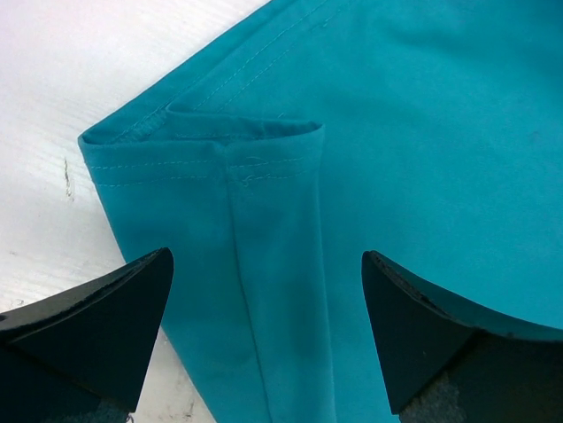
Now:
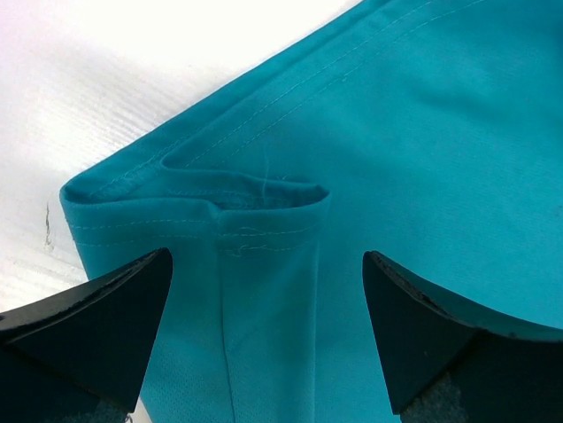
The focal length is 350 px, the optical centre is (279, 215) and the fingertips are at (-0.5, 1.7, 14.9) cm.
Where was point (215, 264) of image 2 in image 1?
[225, 200]
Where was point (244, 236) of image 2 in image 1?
[249, 166]
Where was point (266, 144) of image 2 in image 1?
[260, 89]
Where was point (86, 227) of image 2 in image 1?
[105, 167]
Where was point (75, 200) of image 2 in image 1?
[93, 143]
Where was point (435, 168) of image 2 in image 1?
[417, 102]
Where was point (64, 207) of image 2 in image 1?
[83, 151]
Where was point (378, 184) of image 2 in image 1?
[366, 119]
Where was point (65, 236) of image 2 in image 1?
[83, 187]
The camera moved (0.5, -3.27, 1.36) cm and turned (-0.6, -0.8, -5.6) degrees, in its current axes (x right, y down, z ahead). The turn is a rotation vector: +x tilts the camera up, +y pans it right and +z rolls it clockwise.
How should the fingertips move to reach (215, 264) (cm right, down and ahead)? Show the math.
Match in image 1: (225, 200)
Lens distortion: small
Without the rotation = (225, 200) rotated by (0.6, 0.8, 5.6) degrees = (232, 191)
Shift in y = 191 − 264 = -73 px
Pixels from centre = 191 − 215 = -24 px
Depth = (focal length × move down − pixels from centre × move ahead) ÷ shift = (350 × (-3.27) − (-24) × 1.36) ÷ (-73) = (-1144.5 − (-32.64)) ÷ (-73) = -1111.86 ÷ (-73) = 15.2 cm
Right of the camera = (x − centre x) × depth ÷ focal length = (215 − 279) × 15.2 ÷ 350 = -2.8 cm
Down from the camera = (y − centre y) × depth ÷ focal length = (264 − 215) × 15.2 ÷ 350 = 2.1 cm
Offset = (right, down, depth) − fingertips = (-2.8, 2.1, 15.2) − (-0.5, 1.7, 14.9) = (-2.3, 0.4, 0.3) cm
Between the fingers? maybe
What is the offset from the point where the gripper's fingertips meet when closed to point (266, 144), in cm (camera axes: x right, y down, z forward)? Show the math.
Match in image 1: (260, 89)
Lens distortion: small
Without the rotation = (260, 89) rotated by (0.6, 0.8, 5.6) degrees = (277, 84)
Shift in y = 84 − 144 = -60 px
Pixels from centre = 84 − 215 = -131 px
Depth = (focal length × move down − pixels from centre × move ahead) ÷ shift = (350 × (-3.27) − (-131) × 1.36) ÷ (-60) = (-1144.5 − (-178.16)) ÷ (-60) = -966.34 ÷ (-60) = 16.1 cm
Right of the camera = (x − centre x) × depth ÷ focal length = (266 − 279) × 16.1 ÷ 350 = -0.6 cm
Down from the camera = (y − centre y) × depth ÷ focal length = (144 − 215) × 16.1 ÷ 350 = -3.3 cm
Offset = (right, down, depth) − fingertips = (-0.6, -3.3, 16.1) − (-0.5, 1.7, 14.9) = (-0.1, -5.0, 1.2) cm
Between the fingers? no
